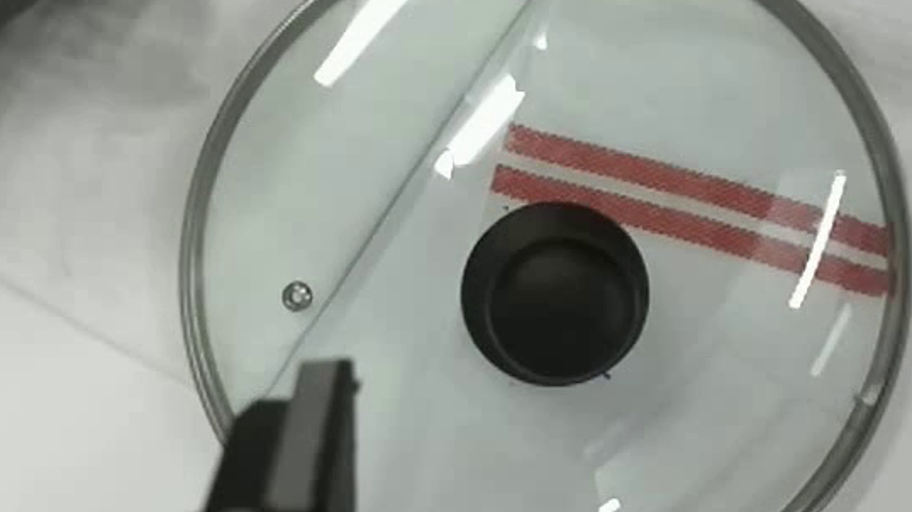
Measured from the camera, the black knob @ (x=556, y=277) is 37.1 cm away.
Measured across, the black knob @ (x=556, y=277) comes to 5.6 cm.
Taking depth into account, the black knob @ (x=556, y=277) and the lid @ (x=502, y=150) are 7.1 cm apart.
